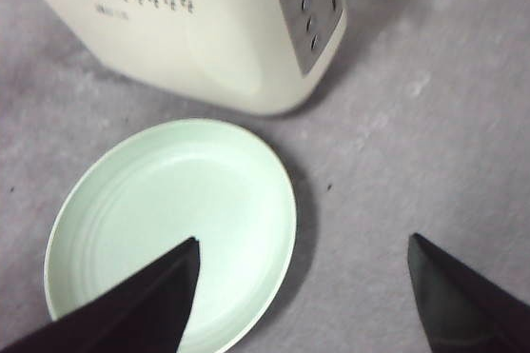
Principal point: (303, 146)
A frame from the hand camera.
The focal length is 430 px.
> Determine where the toaster lies with respect to the gripper's fingertips, reporting x, y, z in centimeters with camera axes x right, y down, z forward.
-5.5, -11.3, 14.5
